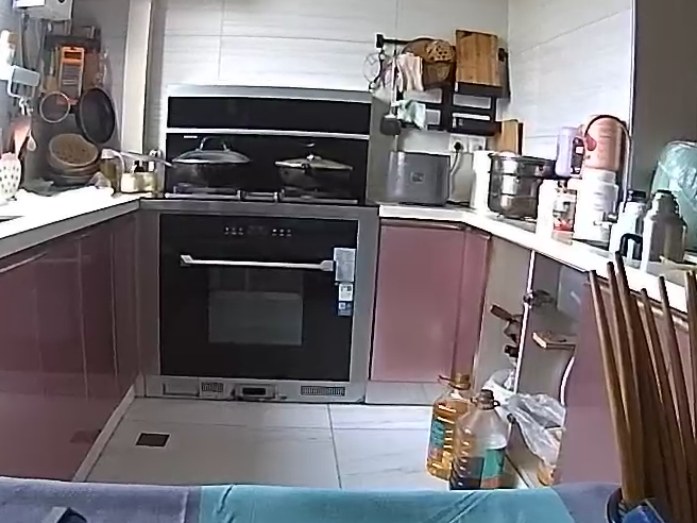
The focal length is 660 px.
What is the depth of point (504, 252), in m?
2.112
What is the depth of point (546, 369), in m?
1.822
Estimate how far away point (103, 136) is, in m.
2.695
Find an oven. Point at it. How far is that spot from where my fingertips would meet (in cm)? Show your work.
Where the fingertips would meet: at (353, 496), depth ~ 13.1 cm
Oven: at (264, 292), depth ~ 248.6 cm
Ahead = object depth - fingertip depth = 248.6 - 13.1 = 235.5 cm
Right of the fingertips ~ -34.7 cm
Down from the fingertips ~ -15.9 cm
Straight-line distance = sqrt(ahead**2 + right**2 + down**2) = sqrt(235.5**2 + (-34.7)**2 + (-15.9)**2) = 238.6 cm
